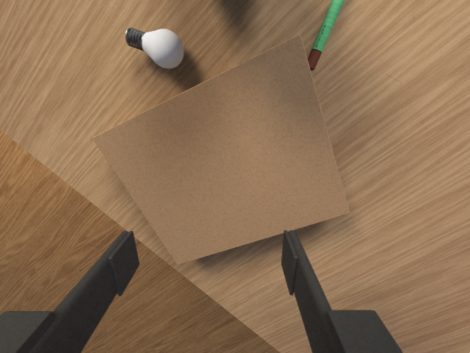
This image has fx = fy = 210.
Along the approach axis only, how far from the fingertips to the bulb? around 8.3 cm
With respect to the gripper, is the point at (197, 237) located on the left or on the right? left
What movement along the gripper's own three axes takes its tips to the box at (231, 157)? right: 1.2 cm / up: 3.4 cm / forward: 7.7 cm
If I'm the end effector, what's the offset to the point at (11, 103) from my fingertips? left: 21.1 cm / up: 7.8 cm / forward: 12.4 cm
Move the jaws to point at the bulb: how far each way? left: 4.4 cm / up: 11.9 cm
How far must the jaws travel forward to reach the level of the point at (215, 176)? around 7.9 cm
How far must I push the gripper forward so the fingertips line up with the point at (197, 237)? around 8.3 cm
